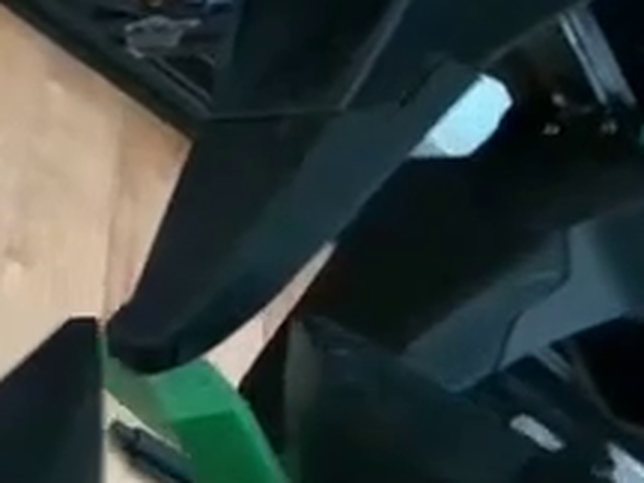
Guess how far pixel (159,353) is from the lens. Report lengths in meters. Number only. 0.115
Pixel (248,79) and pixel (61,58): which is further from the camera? pixel (61,58)
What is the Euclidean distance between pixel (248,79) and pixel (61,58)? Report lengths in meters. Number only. 0.385
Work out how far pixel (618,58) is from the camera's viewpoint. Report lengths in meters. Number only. 0.149
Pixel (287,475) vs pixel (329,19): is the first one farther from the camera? no
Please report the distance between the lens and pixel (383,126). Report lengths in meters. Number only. 0.123
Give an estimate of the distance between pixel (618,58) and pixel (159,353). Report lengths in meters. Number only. 0.080
